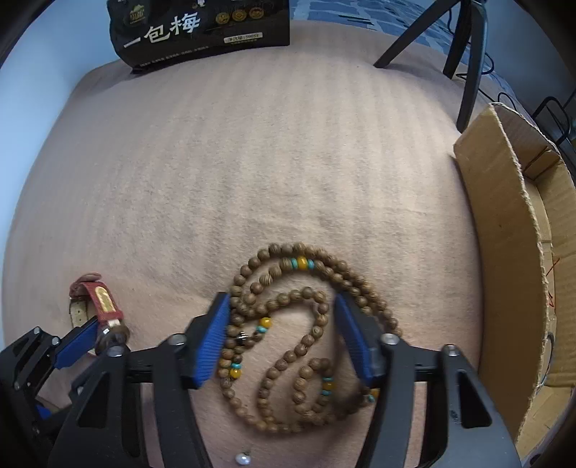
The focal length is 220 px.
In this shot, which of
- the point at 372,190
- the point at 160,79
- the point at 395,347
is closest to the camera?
the point at 395,347

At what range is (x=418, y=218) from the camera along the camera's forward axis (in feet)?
0.374

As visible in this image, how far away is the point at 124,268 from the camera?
115mm

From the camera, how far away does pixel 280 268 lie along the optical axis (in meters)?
0.107

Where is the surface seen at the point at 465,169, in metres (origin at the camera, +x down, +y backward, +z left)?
(-0.050, -0.113, -0.131)

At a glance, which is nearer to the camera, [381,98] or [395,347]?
[395,347]

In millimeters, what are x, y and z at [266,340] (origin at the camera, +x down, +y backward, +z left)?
(49, -100, 8)

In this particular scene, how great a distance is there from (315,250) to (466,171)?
12.7 centimetres

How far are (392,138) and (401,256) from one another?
0.087 metres

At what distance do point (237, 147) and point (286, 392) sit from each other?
0.479ft

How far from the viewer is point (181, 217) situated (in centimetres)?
12.2

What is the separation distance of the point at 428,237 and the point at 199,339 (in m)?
0.128

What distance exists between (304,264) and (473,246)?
0.117 m

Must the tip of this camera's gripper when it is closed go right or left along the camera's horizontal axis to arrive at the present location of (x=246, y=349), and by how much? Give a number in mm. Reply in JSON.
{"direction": "left", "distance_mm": 19}

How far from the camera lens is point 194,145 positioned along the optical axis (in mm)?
138

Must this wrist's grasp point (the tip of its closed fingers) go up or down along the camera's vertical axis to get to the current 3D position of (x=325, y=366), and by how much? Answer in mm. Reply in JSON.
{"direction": "down", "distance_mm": 25}

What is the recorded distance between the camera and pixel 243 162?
0.131 m

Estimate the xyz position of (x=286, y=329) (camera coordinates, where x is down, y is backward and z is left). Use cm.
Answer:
(4.4, -10.1, -0.1)

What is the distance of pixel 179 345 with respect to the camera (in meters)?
0.066

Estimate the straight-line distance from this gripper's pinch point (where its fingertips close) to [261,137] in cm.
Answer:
10.6

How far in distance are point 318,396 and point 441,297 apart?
0.282ft

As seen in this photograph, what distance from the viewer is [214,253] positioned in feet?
0.375

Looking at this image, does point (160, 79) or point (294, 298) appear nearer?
point (294, 298)

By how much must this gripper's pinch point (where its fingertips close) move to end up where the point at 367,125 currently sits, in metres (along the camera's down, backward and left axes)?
(-0.119, -0.007, -0.060)

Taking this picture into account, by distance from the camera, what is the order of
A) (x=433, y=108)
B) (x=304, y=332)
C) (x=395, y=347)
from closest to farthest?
(x=395, y=347), (x=304, y=332), (x=433, y=108)

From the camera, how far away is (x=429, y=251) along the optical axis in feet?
0.354

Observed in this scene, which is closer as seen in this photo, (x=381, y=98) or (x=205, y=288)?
(x=205, y=288)
